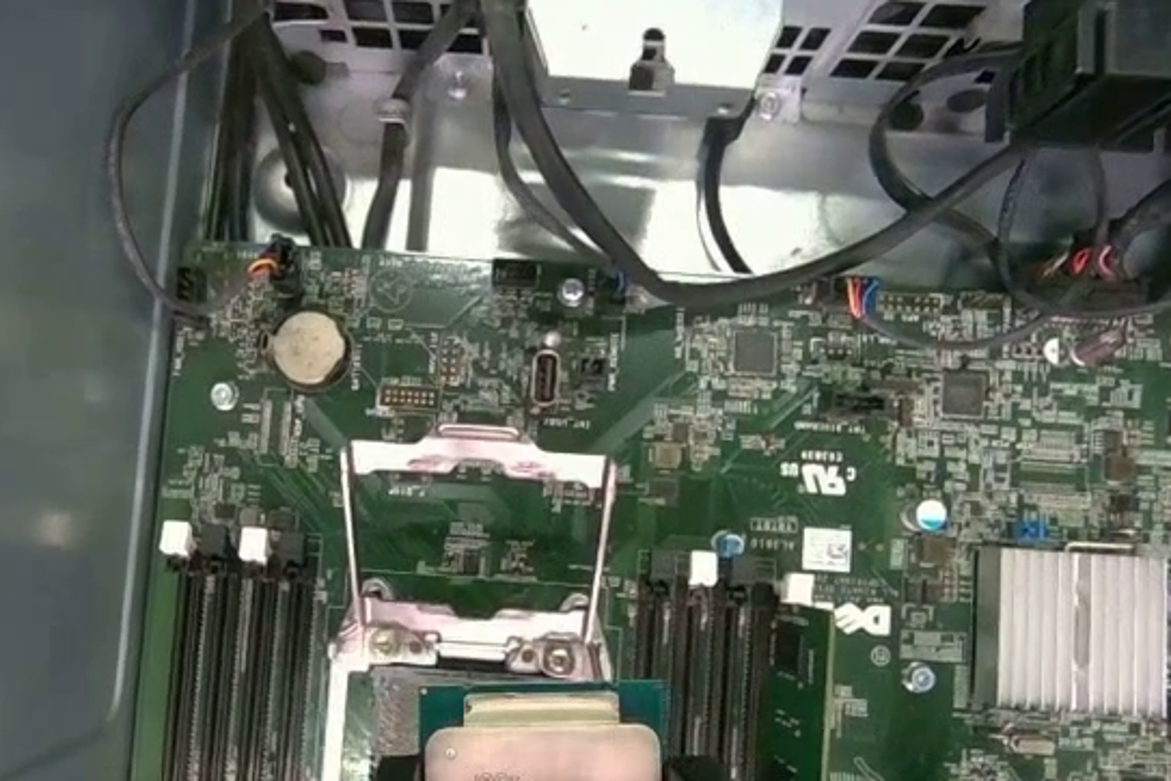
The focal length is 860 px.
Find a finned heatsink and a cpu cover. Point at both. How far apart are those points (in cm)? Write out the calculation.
Finned heatsink: at (1070, 626), depth ≈ 22.0 cm
Cpu cover: at (473, 456), depth ≈ 23.5 cm
Difference in the image plane ≈ 16.2 cm
Depth difference = 23.5 − 22.0 = 1.5 cm
Straight-line distance = √(difference in the image plane² + depth difference²) = √(16.2² + 1.5²) = 16.3 cm
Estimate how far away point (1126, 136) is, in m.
0.19
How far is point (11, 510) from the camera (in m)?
0.17
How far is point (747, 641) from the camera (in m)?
0.23
